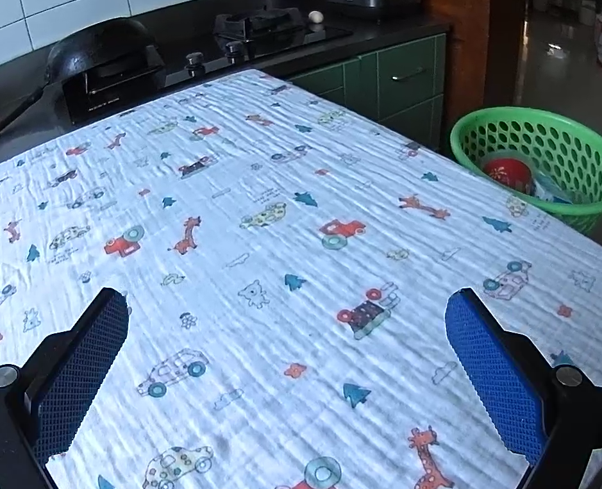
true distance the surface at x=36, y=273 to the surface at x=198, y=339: 21 centimeters
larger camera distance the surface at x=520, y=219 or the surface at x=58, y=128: The surface at x=58, y=128
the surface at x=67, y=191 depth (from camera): 45 centimeters
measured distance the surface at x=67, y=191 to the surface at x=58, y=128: 32 centimeters
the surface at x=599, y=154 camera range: 47 centimeters
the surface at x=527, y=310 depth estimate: 27 centimeters
